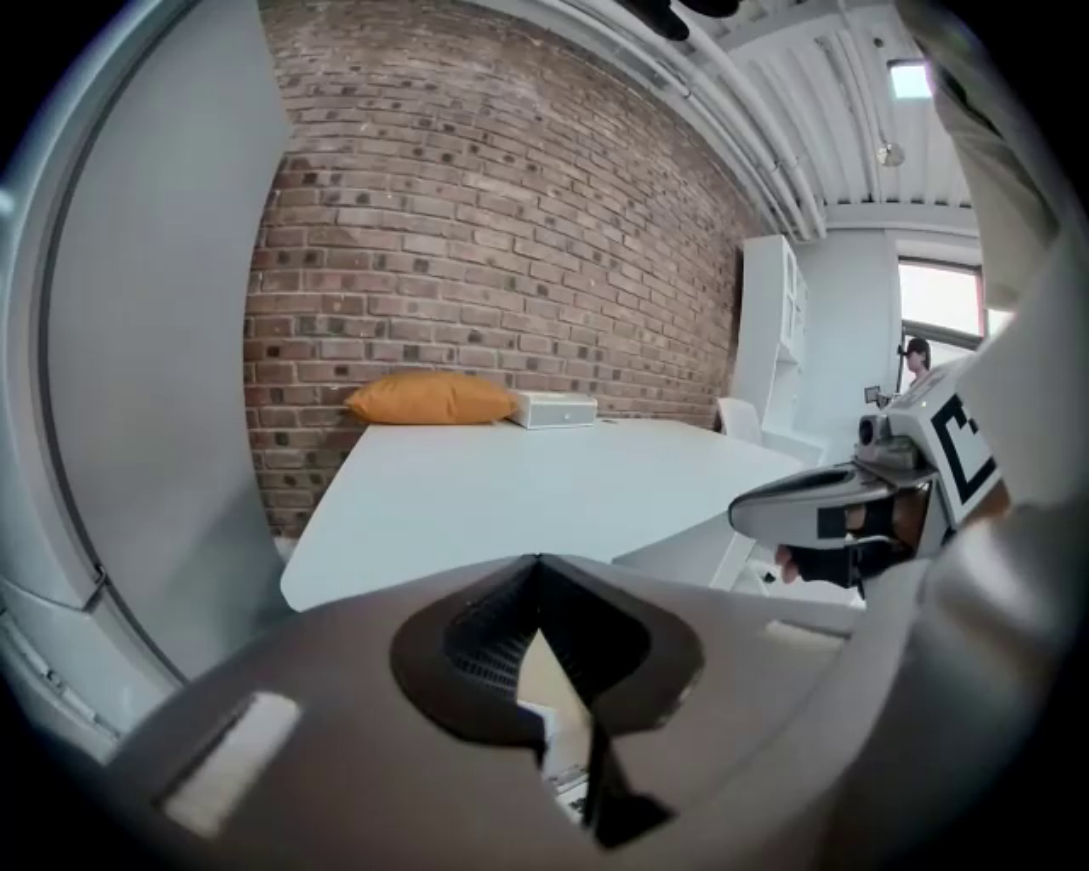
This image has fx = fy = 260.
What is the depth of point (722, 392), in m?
1.498
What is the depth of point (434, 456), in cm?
40.1
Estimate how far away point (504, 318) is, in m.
0.727
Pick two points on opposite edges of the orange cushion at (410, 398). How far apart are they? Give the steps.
Physical size ≈ 35.7 cm
Edge pixels: (349, 398), (513, 398)
Size in the image = 513 − 349 = 164 px
